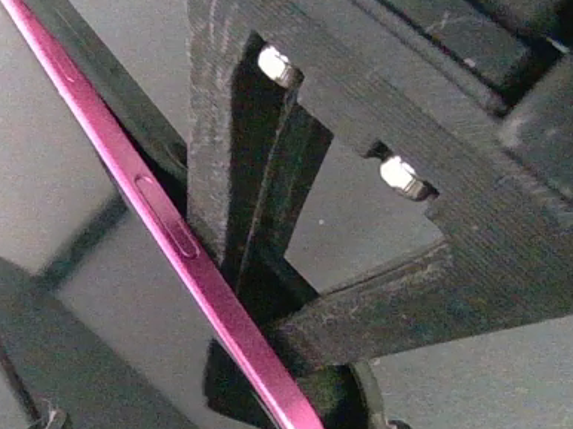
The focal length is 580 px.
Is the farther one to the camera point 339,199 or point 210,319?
point 339,199

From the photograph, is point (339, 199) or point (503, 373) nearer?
point (503, 373)

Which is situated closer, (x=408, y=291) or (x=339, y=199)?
(x=408, y=291)

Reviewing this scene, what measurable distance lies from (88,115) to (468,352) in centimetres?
16.0

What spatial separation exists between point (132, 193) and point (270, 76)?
42 millimetres

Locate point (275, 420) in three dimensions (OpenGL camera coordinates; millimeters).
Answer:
(-2, -35, -99)

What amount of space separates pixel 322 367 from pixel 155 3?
30.3 cm

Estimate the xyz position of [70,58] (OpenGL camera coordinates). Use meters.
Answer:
(-0.045, 0.032, -0.118)

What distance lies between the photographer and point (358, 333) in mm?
87

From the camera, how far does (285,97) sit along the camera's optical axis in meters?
0.089

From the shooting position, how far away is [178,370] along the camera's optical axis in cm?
11.7

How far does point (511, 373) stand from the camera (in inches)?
8.20

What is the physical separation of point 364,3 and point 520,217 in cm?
2.6

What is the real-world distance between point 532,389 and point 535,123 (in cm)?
17.5

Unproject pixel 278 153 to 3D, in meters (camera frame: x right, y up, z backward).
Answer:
(-0.002, 0.010, -0.098)

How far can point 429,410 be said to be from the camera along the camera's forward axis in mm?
204

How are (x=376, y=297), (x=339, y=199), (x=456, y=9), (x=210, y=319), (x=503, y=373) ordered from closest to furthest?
(x=456, y=9)
(x=376, y=297)
(x=210, y=319)
(x=503, y=373)
(x=339, y=199)

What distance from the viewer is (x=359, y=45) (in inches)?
2.49

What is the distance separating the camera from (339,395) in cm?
10.6

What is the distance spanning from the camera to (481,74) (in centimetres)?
5.8

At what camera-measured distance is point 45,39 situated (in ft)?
0.389

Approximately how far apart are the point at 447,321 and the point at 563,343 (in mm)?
162

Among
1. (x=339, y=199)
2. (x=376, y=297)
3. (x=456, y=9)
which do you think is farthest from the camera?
(x=339, y=199)
